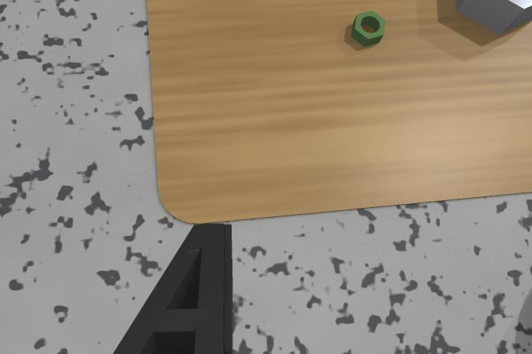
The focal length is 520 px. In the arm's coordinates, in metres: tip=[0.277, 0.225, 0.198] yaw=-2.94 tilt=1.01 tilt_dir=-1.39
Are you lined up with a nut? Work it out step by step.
Nut: pixel (372, 22)
Where the gripper would land if lowered straight down: (352, 295)
Error right in the image ≈ 0.017 m
Error up in the image ≈ 0.117 m
Image right, in the arm's axes = (cos(yaw), sin(yaw)) = (cos(-2.94), sin(-2.94)) = (-0.980, -0.200)
Image up, in the arm's axes = (-sin(yaw), cos(yaw)) = (0.200, -0.980)
Move = error right × image right + error up × image up = 0.017 × (-0.980, -0.200) + 0.117 × (0.200, -0.980) = (0.007, -0.118) m
New position = tip + move = (0.277, 0.225) + (0.007, -0.118) = (0.284, 0.107) m
Length of the move = √(0.007² + (-0.118)²) = 0.118 m
Lined up (within 0.02 m)? 0.118 ≥ 0.02, so no
